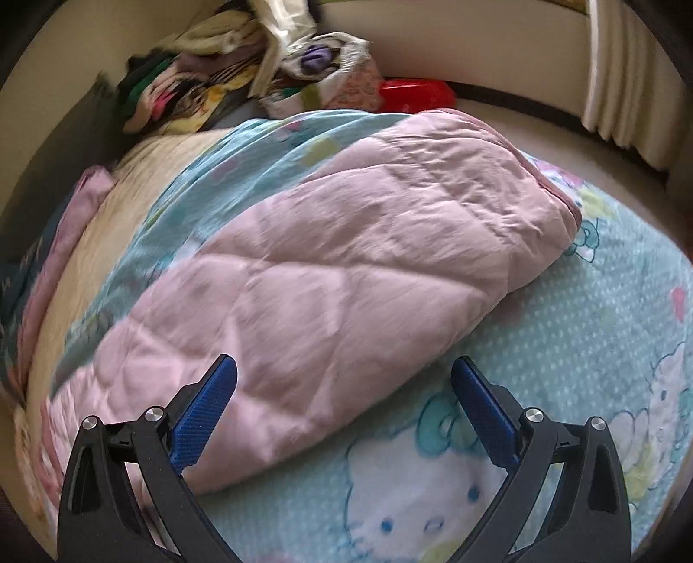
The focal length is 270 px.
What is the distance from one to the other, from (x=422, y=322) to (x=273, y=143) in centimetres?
22.3

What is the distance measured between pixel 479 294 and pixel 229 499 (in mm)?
158

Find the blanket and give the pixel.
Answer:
(584, 346)

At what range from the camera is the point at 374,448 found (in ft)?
0.310

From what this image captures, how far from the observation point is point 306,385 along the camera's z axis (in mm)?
97

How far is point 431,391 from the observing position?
0.327 ft

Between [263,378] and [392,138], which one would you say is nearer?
[263,378]

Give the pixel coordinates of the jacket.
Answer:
[346, 269]

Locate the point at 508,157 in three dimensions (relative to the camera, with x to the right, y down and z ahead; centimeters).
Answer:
(9.0, -7.0, 11.3)

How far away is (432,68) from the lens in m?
0.913

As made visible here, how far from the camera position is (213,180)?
0.233m

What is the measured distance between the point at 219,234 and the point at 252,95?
4.333ft

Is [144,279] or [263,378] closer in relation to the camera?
[263,378]

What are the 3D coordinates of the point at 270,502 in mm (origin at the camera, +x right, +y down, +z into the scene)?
(-36, 105, 92)

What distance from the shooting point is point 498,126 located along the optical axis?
0.856 metres

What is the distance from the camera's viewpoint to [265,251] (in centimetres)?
13.3

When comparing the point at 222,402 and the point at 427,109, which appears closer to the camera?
the point at 222,402

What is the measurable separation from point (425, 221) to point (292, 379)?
8.5cm

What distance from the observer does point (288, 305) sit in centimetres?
11.4
